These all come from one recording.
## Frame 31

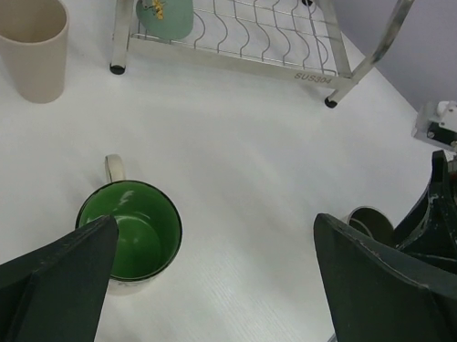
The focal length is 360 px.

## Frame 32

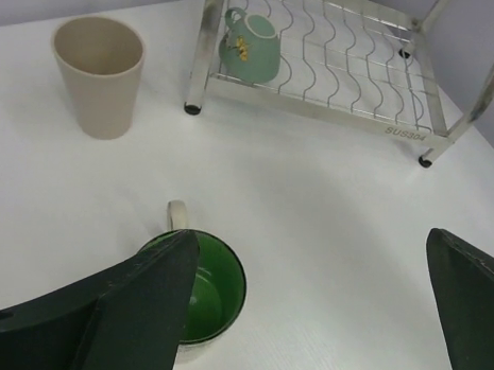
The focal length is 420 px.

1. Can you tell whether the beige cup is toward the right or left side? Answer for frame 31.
left
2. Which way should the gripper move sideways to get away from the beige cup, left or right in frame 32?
right
